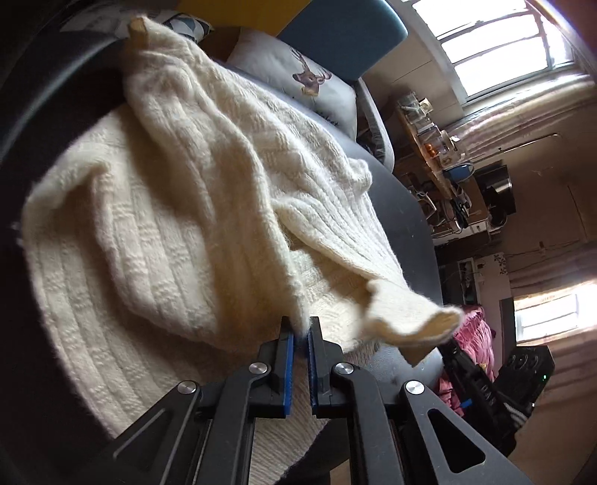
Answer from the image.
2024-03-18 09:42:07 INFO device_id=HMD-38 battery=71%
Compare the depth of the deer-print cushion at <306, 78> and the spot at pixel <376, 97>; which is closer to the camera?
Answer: The deer-print cushion at <306, 78>
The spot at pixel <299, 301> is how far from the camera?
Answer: 10.8 cm
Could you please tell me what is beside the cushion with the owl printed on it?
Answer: The printed animal is a deer, not an owl.
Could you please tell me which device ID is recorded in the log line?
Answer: HMD-38
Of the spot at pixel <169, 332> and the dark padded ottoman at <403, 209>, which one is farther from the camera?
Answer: The dark padded ottoman at <403, 209>
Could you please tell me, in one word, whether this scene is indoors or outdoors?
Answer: Indoors
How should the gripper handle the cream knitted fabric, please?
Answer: Please pinch a fold gently and lift it slowly so the knit doesn't snag or stretch.
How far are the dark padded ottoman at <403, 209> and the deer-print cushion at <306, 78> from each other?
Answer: 48.9 cm
